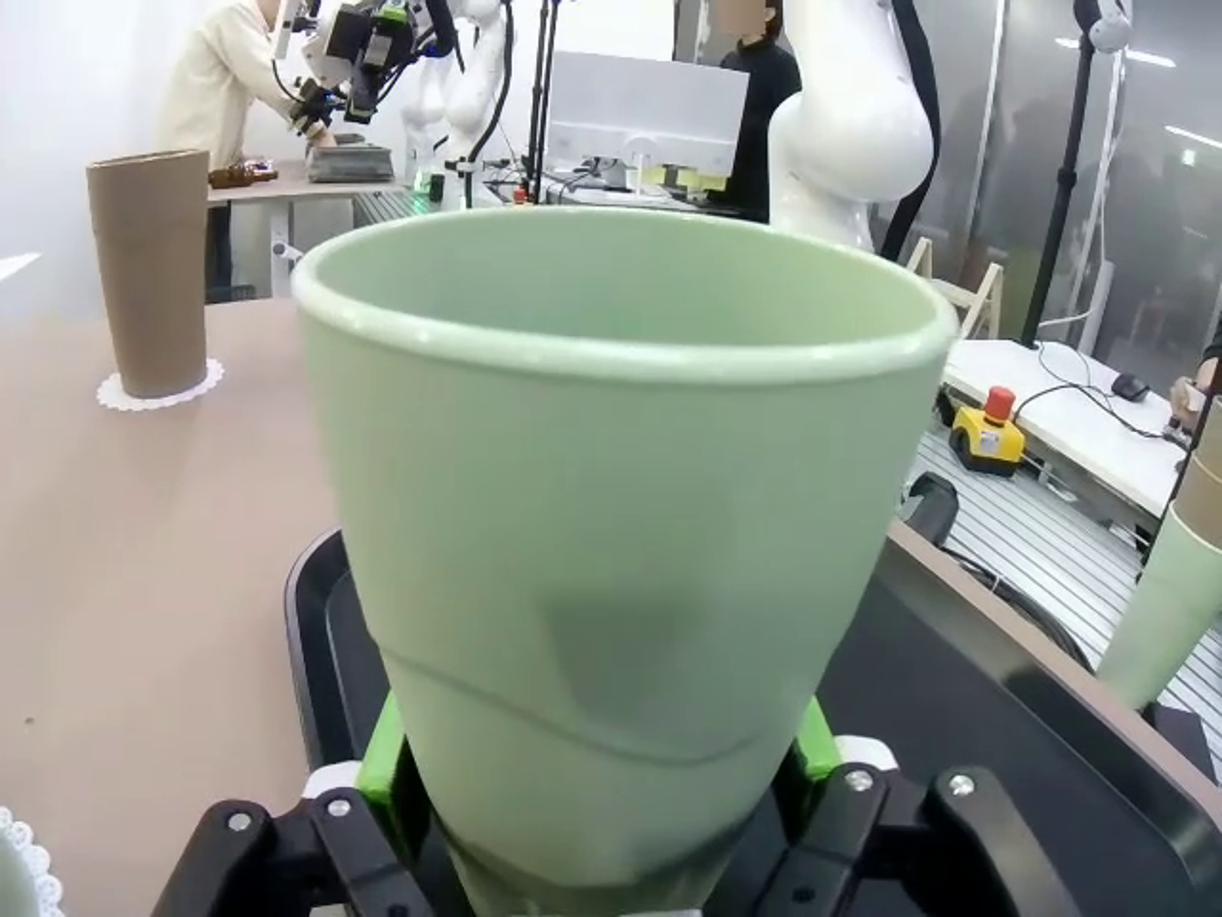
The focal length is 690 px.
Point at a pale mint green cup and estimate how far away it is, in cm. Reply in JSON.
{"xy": [621, 434], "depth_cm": 5.4}
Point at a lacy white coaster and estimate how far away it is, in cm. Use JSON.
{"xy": [111, 396], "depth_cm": 38.2}
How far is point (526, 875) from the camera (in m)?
0.096
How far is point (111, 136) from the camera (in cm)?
182.4
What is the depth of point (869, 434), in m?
0.060
